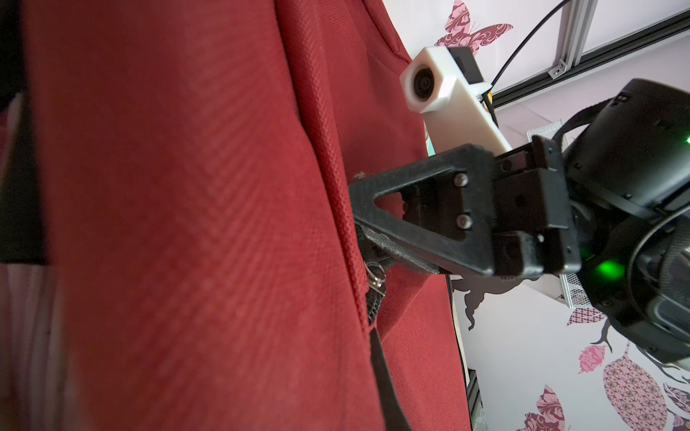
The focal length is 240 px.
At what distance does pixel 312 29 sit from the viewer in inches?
2.60

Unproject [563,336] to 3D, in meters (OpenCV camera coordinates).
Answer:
(0.549, 0.303, 0.610)

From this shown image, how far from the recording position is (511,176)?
0.129 m

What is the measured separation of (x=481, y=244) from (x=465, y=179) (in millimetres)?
32

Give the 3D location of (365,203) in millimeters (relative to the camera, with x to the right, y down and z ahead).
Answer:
(9, -2, 112)

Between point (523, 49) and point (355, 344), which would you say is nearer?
point (355, 344)

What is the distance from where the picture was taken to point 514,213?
125 mm

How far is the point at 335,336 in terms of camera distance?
2.73 inches

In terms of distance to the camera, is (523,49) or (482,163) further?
(523,49)

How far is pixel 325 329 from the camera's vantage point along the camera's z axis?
68 millimetres

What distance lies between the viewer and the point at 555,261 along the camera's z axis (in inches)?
4.54

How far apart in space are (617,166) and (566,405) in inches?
30.12

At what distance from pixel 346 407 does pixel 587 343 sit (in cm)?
82.7

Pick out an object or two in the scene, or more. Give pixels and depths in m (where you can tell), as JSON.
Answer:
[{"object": "black strap", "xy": [385, 373], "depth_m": 0.070}, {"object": "silver zipper slider", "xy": [375, 278]}]

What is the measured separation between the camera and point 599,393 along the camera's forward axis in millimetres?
565

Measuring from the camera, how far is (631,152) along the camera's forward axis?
13.2 centimetres

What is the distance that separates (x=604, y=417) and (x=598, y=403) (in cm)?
2.7

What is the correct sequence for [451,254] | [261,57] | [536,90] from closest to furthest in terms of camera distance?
1. [261,57]
2. [451,254]
3. [536,90]
